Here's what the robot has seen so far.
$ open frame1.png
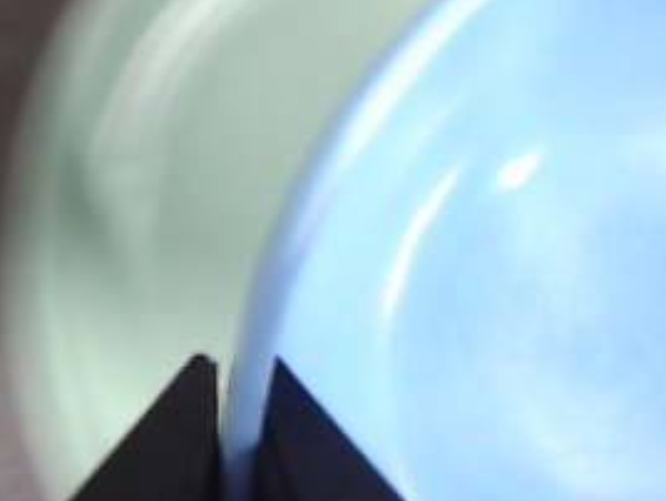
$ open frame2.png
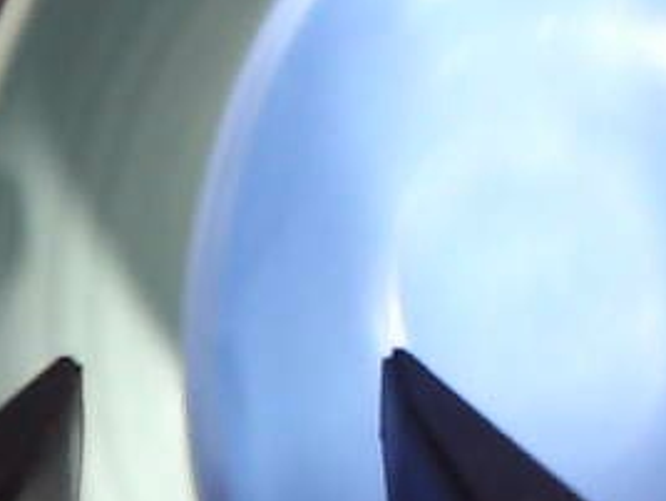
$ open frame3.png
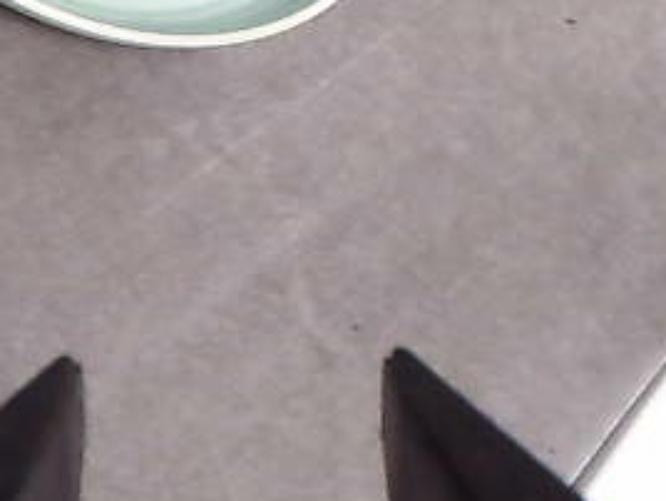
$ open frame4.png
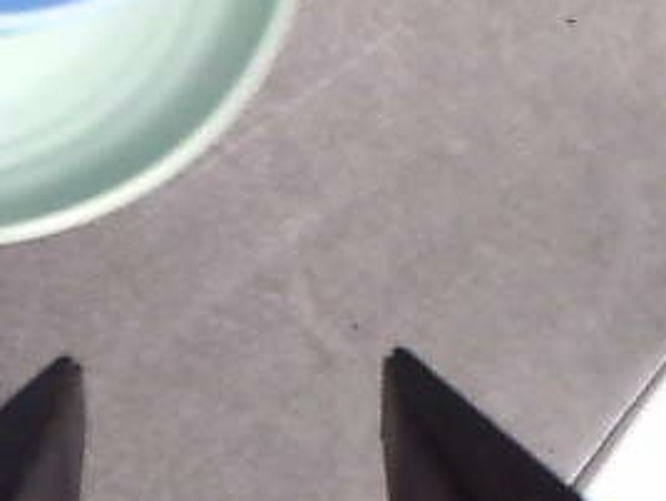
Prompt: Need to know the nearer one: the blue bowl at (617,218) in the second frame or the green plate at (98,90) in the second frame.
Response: The green plate sits closer.

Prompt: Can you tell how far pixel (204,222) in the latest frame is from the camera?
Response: About 330 mm.

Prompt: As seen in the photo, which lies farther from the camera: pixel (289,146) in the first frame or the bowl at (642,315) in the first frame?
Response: My answer is pixel (289,146) in the first frame.

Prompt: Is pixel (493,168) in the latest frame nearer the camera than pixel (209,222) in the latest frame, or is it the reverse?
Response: Should be pixel (209,222) in the latest frame.

